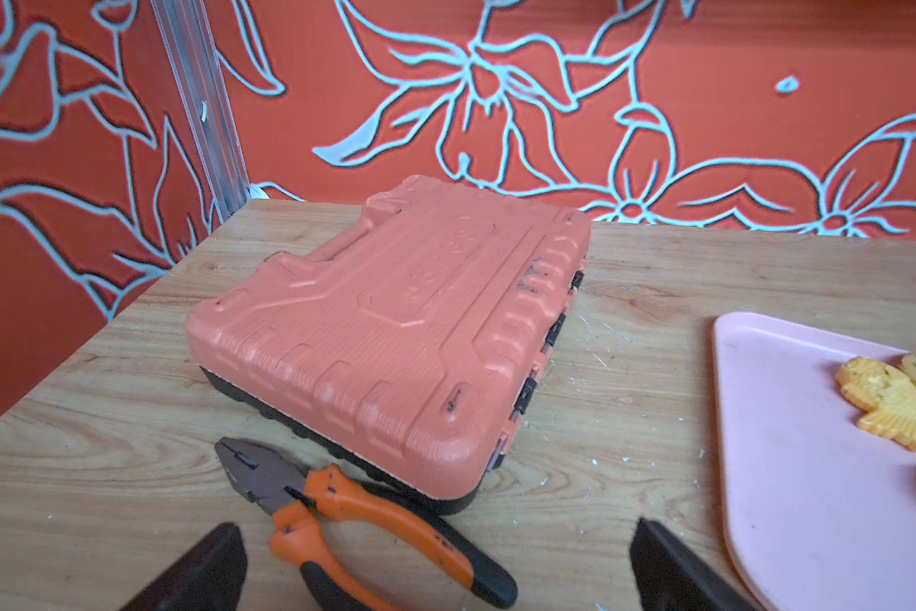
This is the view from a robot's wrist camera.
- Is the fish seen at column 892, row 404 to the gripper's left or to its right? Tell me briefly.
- From what I can see, right.
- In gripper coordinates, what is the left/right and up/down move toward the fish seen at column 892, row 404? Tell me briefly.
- Move 0.276 meters right and 0.064 meters down.
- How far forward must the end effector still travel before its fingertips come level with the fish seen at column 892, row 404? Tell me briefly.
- I'd say 0.128 meters.
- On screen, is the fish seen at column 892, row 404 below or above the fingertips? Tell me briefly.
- In the photo, the fish seen at column 892, row 404 is above the fingertips.
